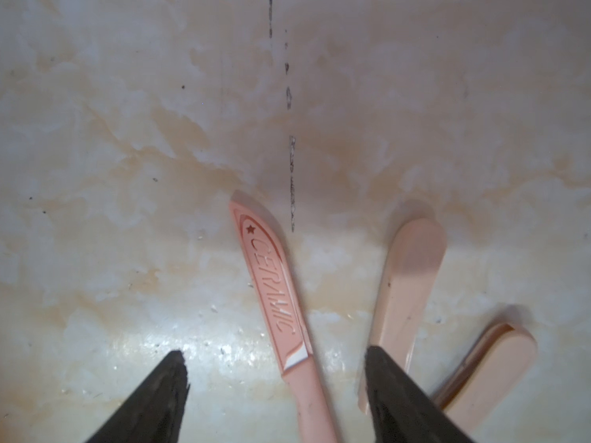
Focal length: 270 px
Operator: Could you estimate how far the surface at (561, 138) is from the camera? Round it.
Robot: 14 centimeters
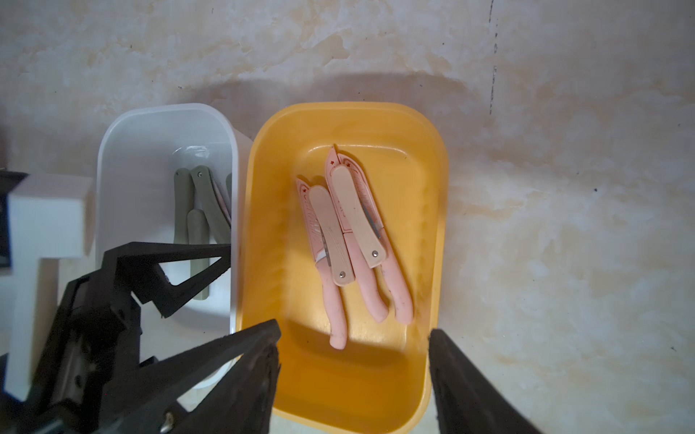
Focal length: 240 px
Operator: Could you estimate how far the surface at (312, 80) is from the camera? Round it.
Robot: 27 centimeters
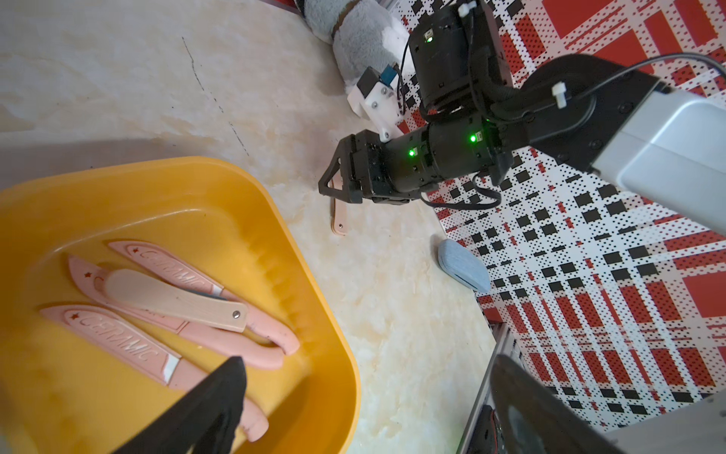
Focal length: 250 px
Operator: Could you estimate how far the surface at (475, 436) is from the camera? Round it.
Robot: 38 centimeters
